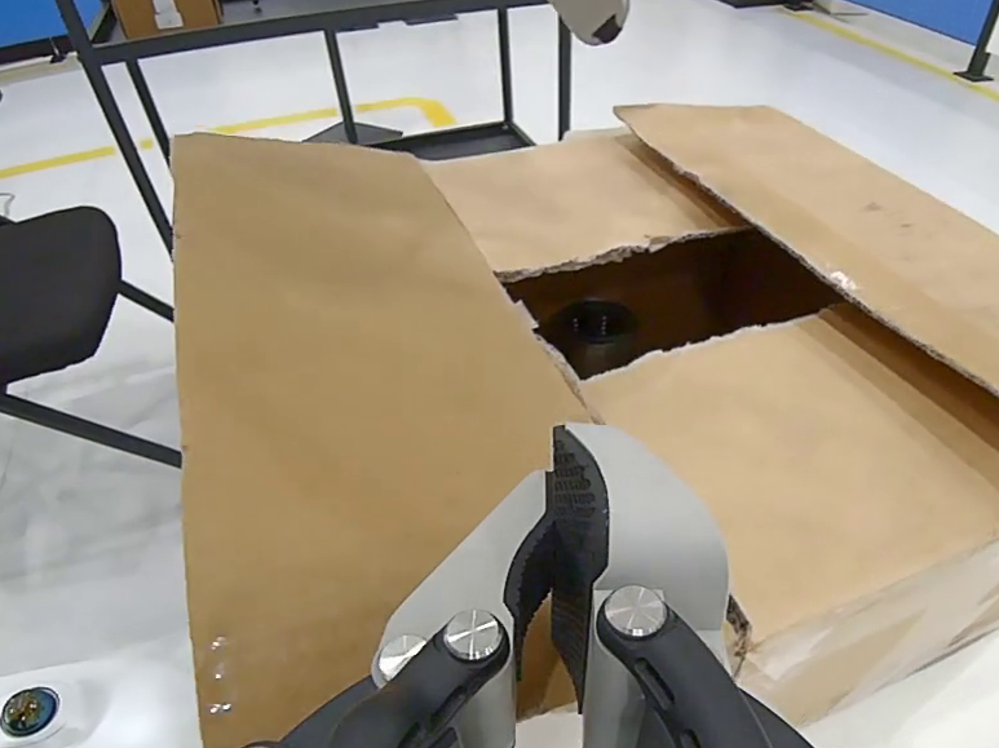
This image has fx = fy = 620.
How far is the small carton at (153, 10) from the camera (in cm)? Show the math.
Real span ≈ 15.3 cm
Opposite edges: (114, 16), (218, 1)
Span in the image = √((218 - 114)² + (16 - 1)²) = 105 px
Distance from the camera = focal length · real span / span in the image = 620 · 15.3 / 105 = 90.3 cm
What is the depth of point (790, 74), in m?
2.736
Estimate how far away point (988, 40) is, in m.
2.576
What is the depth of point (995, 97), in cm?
255.3
